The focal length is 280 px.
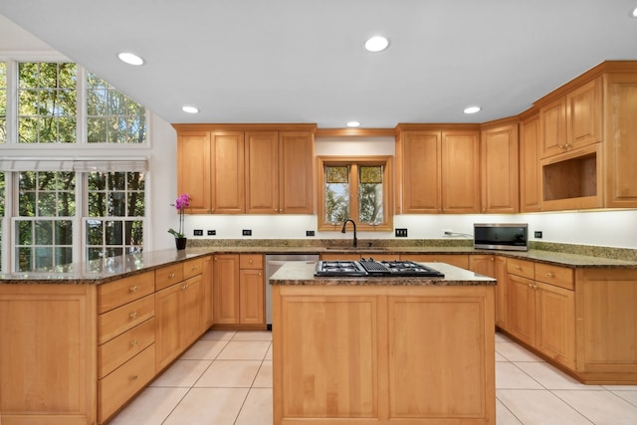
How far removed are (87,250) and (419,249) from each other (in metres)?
4.75

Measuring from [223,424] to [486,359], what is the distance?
1.65m

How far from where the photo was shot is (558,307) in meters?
2.36

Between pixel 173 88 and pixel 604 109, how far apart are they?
3.79 meters

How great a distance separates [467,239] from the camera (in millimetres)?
3799

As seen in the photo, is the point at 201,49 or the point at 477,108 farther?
the point at 477,108

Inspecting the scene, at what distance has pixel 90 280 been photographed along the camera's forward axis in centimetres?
164

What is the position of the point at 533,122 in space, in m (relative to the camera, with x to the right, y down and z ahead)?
(2.49, -1.04, 3.22)

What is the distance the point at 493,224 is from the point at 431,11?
2.66 m

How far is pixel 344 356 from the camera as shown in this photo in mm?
1591

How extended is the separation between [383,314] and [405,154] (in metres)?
2.63

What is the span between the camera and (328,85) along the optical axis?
8.57 ft

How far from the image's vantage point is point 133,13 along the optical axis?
1.68m

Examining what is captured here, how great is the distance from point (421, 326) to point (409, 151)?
105 inches

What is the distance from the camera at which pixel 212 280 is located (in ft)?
11.0

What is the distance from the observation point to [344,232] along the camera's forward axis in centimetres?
380

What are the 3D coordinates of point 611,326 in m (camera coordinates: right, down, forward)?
(2.30, 0.90, 2.19)

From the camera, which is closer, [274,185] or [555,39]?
[555,39]

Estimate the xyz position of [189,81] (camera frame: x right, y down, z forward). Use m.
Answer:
(-1.18, -1.20, 2.54)

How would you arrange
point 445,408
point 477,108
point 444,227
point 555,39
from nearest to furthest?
point 445,408
point 555,39
point 477,108
point 444,227

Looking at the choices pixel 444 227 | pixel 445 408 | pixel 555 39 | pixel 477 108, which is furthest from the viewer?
pixel 444 227

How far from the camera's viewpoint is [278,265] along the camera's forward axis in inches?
131

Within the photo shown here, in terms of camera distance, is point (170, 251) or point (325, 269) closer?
point (325, 269)
